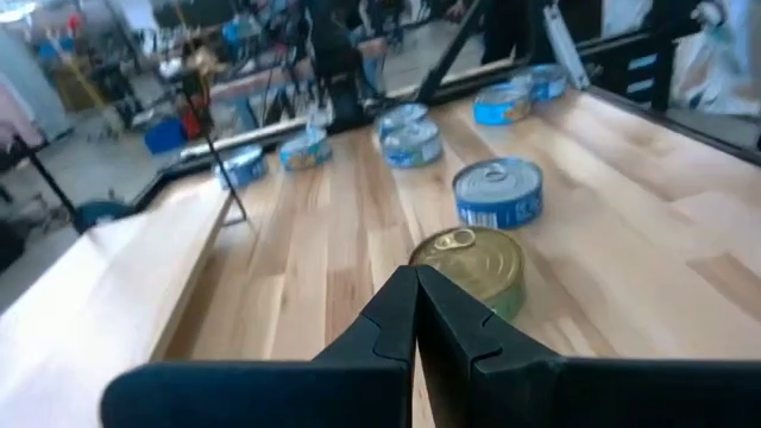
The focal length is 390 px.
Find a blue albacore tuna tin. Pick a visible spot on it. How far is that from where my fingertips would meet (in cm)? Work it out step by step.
Where the fingertips would meet: pixel (418, 285), depth ≈ 11.0 cm
Blue albacore tuna tin: pixel (497, 184), depth ≈ 36.7 cm
Ahead = object depth - fingertip depth = 36.7 - 11.0 = 25.7 cm
Right of the fingertips ≈ 9.9 cm
Down from the fingertips ≈ -5.1 cm
Straight-line distance = √(ahead² + right² + down²) = √(25.7² + 9.9² + (-5.1)²) = 28.0 cm
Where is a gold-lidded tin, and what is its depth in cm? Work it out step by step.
Location: (471, 253)
Edges: (434, 234), (524, 287)
Apparent size = √((524 - 434)² + (287 - 234)²) = 104 px
Actual size ≈ 7.8 cm
Distance = focal length · actual size / apparent size = 390 · 7.8 / 104 = 29.2 cm
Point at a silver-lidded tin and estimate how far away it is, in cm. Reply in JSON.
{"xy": [408, 113], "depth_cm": 60.2}
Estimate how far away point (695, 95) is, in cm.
238.0
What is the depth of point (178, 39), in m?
4.218
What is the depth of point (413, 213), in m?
0.423
